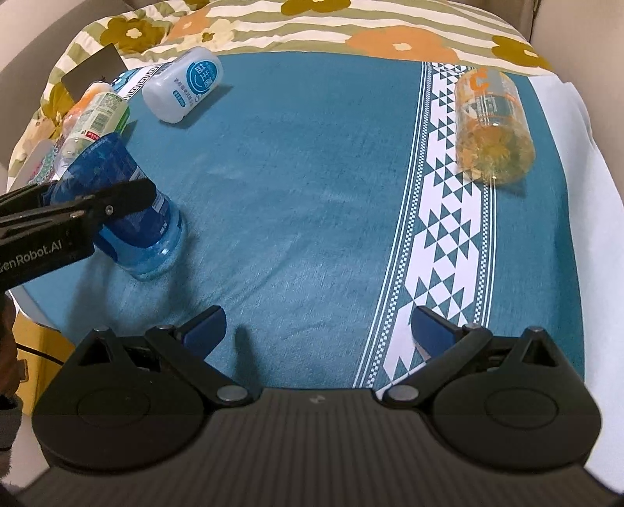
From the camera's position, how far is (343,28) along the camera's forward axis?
0.64 meters

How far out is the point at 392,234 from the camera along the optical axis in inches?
7.02

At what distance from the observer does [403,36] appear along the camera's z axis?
582 millimetres

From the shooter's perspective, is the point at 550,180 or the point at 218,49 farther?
the point at 218,49

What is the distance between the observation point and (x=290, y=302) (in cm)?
16.7

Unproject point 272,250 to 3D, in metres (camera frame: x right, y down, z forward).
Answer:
(-0.028, 0.005, 0.184)

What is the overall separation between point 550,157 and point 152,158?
14.88 inches

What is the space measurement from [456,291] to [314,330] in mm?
86

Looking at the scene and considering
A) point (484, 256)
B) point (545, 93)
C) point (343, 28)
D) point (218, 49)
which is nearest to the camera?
point (484, 256)

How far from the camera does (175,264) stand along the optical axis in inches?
7.44

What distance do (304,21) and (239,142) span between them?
29.91 inches

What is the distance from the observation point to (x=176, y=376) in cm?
6.5

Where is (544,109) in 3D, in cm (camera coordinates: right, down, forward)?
(24.5, -14.4, 21.4)

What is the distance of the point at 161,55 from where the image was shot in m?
0.80

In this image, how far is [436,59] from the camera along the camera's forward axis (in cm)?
51.8

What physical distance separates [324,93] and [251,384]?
24.8 cm

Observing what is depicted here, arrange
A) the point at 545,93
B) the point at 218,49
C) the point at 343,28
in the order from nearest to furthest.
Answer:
the point at 545,93, the point at 343,28, the point at 218,49

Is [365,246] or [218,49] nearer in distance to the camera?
[365,246]

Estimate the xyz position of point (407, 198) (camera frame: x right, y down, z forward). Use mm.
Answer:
(62, -31, 189)

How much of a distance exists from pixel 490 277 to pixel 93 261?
308 mm

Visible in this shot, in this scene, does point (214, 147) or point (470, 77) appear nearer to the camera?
point (470, 77)

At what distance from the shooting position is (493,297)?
0.15m

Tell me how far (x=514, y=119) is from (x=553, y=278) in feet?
0.36
